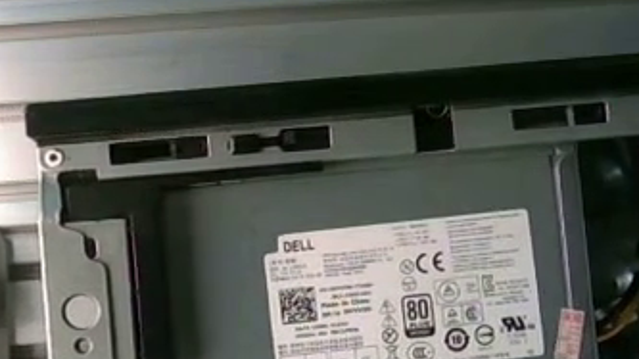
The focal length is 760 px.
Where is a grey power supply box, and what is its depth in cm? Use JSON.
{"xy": [394, 296], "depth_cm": 21.8}
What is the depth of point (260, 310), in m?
0.22
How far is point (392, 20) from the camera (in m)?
0.38
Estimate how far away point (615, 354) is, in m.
0.35
